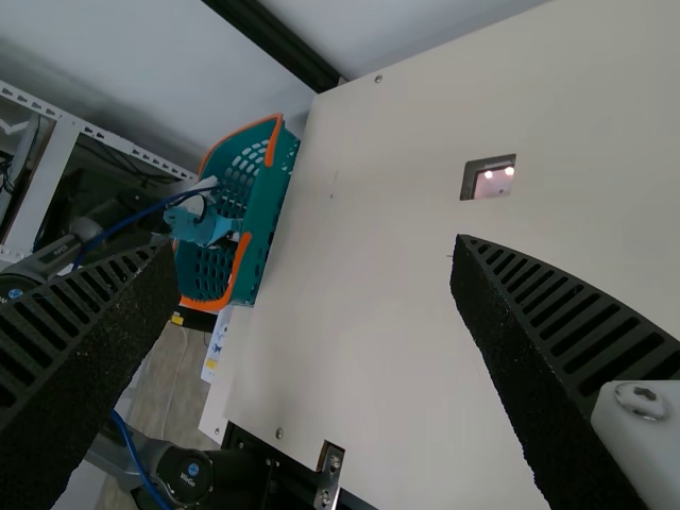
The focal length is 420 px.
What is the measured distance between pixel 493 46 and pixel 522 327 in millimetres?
553

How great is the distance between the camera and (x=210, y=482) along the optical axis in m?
0.517

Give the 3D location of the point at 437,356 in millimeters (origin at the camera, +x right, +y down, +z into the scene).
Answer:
(104, 110, 450)

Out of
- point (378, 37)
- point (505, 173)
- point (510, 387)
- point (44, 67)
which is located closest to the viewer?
point (510, 387)

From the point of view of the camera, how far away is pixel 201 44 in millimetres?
837

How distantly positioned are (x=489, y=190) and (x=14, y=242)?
1.123 metres

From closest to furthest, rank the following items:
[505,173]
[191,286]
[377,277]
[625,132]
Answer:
[625,132]
[505,173]
[377,277]
[191,286]

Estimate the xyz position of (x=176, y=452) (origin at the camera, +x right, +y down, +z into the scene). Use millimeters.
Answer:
(-202, 243, 510)

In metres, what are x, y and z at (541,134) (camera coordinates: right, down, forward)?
(0.215, -0.129, 0.444)

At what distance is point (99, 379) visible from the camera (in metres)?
0.082

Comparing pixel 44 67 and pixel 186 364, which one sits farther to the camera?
pixel 186 364

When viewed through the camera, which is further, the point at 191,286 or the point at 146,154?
the point at 146,154

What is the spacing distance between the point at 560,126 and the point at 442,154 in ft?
0.466

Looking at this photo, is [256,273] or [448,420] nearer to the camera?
[448,420]

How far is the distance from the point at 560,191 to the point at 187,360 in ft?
7.483

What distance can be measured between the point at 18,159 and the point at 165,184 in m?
0.451

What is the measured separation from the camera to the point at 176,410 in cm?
224.4

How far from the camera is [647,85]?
0.383 metres

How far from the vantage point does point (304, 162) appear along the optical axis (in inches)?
29.76

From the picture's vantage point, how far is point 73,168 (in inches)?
48.70

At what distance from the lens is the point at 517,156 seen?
1.496ft

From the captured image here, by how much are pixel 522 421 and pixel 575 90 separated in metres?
0.456

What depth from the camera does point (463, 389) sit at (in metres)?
0.417
